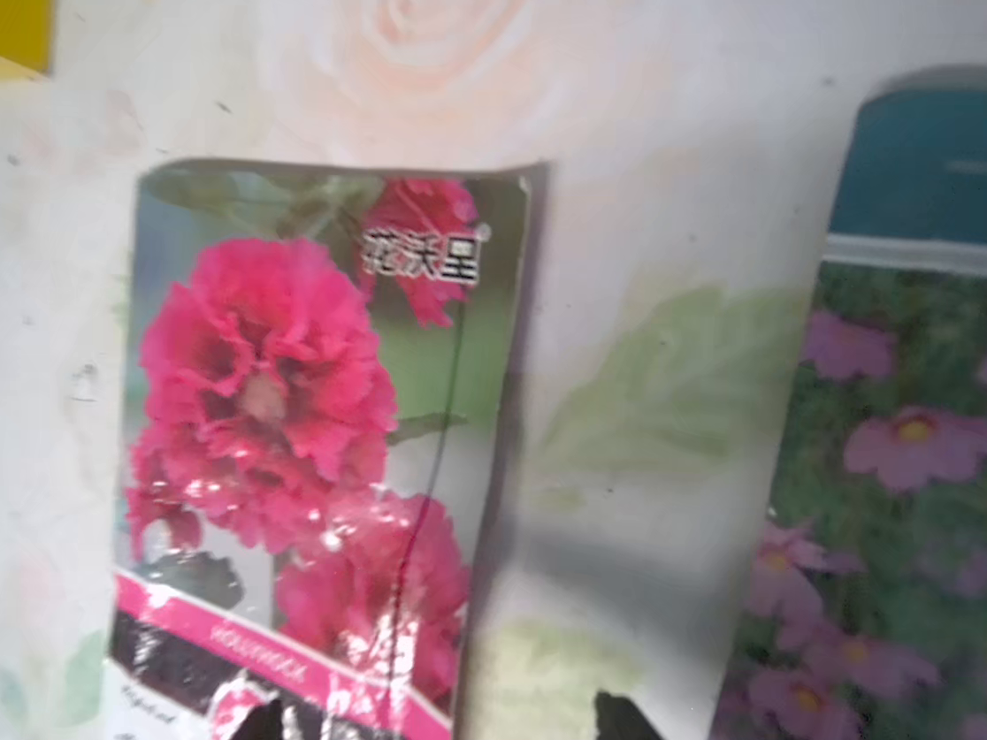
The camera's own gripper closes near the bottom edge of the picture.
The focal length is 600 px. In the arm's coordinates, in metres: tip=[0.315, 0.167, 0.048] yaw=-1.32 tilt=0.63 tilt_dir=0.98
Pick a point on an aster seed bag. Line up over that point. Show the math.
Aster seed bag: at (325, 290)
Spot straight below the gripper: (503, 640)
Gap right in the picture ≈ -0.043 m
Gap up in the picture ≈ 0.071 m
Picture right, in the arm's axes = (cos(yaw), sin(yaw)) = (cos(-1.32), sin(-1.32)) = (0.248, -0.969)
Picture up, in the arm's axes = (-sin(yaw), cos(yaw)) = (0.969, 0.248)
Move = gap right × picture right + gap up × picture up = -0.043 × (0.248, -0.969) + 0.071 × (0.969, 0.248) = (0.058, 0.059) m
Goal = tip + move = (0.315, 0.167) + (0.058, 0.059) = (0.373, 0.226) m
Distance to move = √(0.058² + 0.059²) = 0.083 m
Already lined up (within 0.02 m)? 0.083 ≥ 0.02, so no
